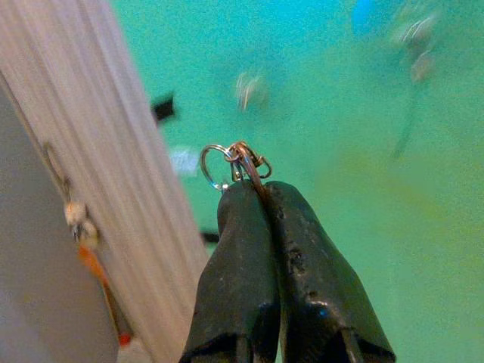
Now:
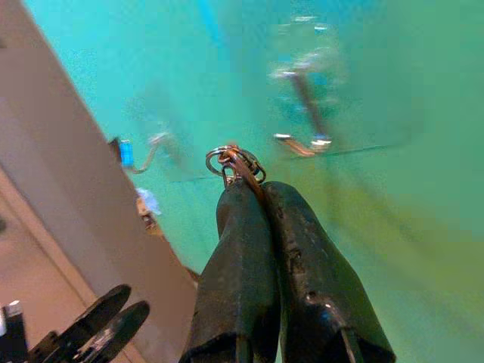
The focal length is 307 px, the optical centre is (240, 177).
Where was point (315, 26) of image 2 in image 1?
out of view
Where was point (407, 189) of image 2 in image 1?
out of view
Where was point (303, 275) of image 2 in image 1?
on the gripper
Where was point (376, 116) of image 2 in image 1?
out of view
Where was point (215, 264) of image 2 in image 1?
on the gripper
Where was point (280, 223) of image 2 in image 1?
on the gripper
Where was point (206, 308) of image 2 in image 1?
on the gripper
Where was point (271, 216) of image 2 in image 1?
on the gripper
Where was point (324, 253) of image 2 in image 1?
on the gripper
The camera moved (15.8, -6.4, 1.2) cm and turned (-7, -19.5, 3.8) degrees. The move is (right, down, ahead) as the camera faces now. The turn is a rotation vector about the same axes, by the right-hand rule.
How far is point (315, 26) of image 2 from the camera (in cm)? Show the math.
In image 1: out of view, so can't triangulate
Estimated depth ~ 8.4 cm
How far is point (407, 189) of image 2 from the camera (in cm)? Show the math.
In image 1: out of view, so can't triangulate
Estimated depth ~ 8.9 cm
